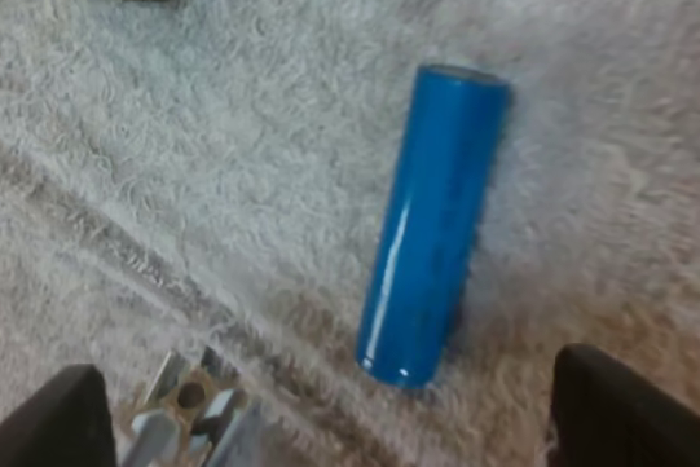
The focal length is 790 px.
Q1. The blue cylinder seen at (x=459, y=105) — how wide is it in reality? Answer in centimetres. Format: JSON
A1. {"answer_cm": 1.8}

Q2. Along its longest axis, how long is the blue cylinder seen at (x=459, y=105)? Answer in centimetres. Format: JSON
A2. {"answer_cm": 6.5}

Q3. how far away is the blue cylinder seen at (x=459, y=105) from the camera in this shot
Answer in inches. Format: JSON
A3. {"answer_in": 5.8}

